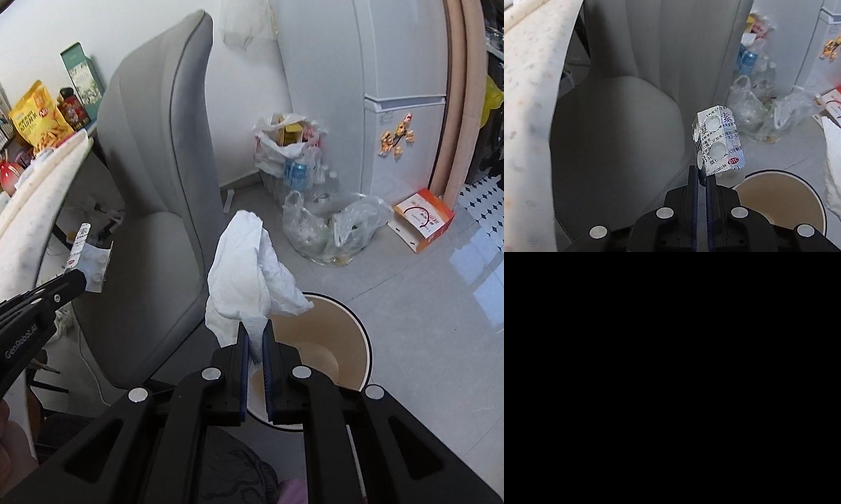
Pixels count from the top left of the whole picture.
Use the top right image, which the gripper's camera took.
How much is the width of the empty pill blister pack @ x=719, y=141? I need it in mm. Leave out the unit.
27
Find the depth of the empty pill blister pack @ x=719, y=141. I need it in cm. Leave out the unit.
11.9
